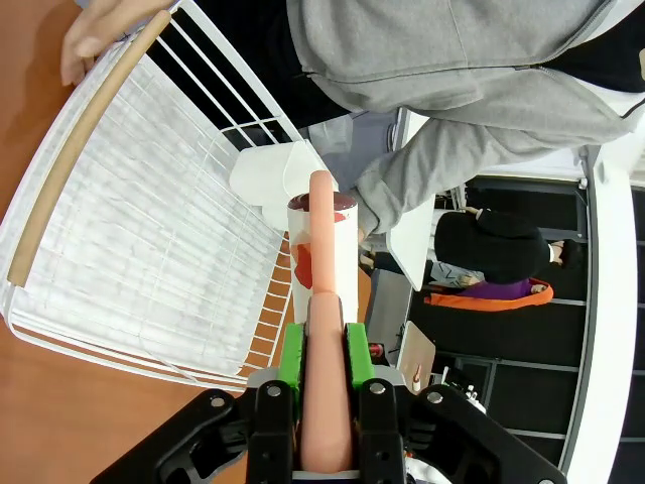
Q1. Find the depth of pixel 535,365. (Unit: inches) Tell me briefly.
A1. It's roughly 147.9 in from the lens.

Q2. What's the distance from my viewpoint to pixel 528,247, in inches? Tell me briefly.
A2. It's about 74.6 in away.

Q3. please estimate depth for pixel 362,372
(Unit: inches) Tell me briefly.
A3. I'd estimate 4.8 in.

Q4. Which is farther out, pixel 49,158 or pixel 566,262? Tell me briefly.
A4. Pixel 566,262 is the farther one.

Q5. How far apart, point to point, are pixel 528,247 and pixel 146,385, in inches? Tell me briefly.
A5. Roughly 81.5 in in a straight line.

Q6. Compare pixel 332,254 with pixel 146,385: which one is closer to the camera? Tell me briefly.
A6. Pixel 332,254 sits closer.

